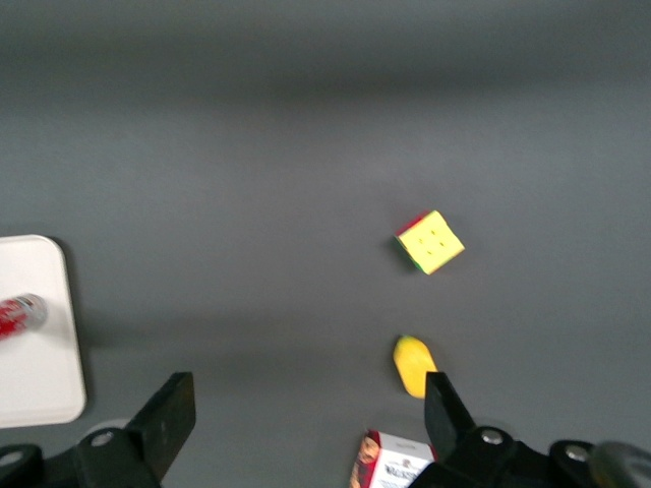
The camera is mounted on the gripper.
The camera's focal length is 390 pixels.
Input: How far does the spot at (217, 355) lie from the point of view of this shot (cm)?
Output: It's roughly 54.0 centimetres from the lens.
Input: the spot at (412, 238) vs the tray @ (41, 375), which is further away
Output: I'd go with the tray @ (41, 375).
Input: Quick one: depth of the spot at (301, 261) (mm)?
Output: That's 530 millimetres.
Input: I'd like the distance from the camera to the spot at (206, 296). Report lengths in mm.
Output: The spot at (206, 296) sits about 534 millimetres away.
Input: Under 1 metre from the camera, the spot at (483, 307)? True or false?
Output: true
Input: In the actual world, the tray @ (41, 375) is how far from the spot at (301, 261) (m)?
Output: It comes to 0.399 metres.
